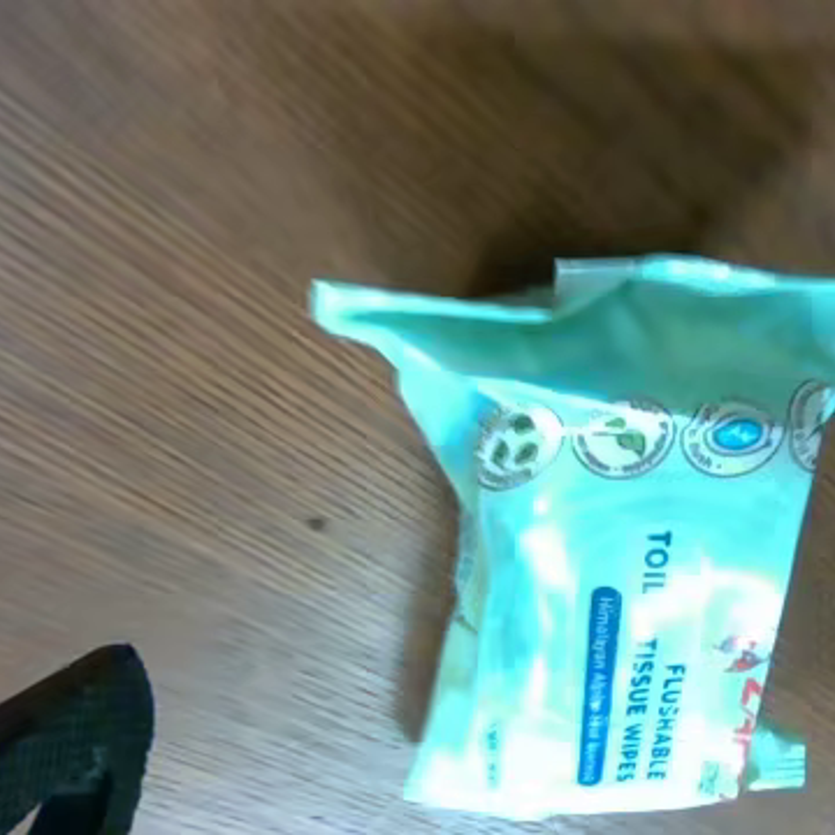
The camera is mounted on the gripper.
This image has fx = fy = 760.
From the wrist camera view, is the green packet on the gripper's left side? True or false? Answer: false
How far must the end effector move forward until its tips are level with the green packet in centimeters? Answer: 2.2 cm
